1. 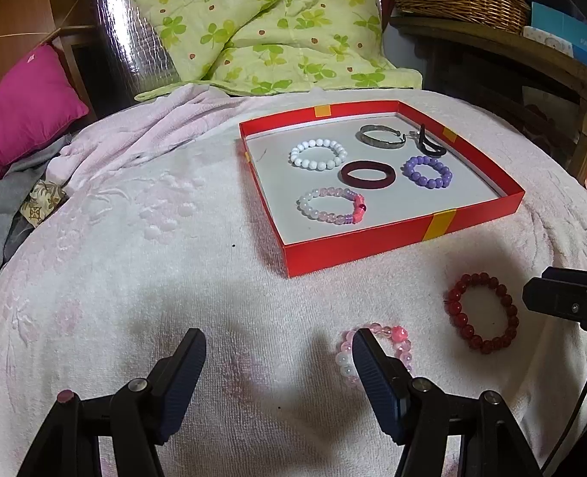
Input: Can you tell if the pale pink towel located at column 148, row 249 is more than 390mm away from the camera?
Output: No.
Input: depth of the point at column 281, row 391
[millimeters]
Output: 131mm, roughly.
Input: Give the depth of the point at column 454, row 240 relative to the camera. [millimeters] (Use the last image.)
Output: Around 194mm.
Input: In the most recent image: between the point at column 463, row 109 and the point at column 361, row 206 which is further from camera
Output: It's the point at column 463, row 109.
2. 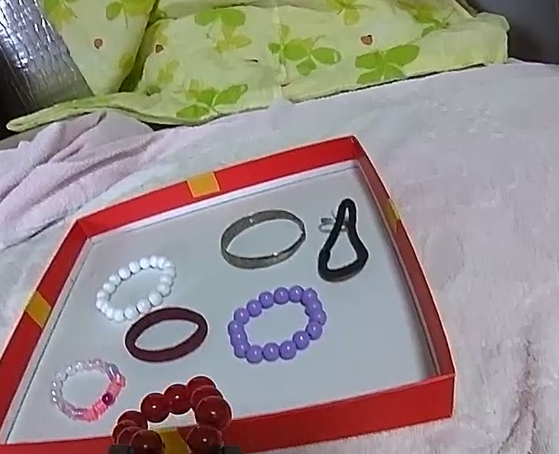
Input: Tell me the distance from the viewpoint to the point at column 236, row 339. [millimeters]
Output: Roughly 281mm.
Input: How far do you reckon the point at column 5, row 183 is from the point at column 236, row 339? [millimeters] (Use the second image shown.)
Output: I'd say 470mm.
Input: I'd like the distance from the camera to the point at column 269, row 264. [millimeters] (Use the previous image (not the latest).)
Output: About 199mm from the camera.
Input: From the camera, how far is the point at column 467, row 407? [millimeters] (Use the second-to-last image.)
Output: 59mm, roughly.
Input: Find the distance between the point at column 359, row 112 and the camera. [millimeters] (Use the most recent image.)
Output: Maybe 569mm.
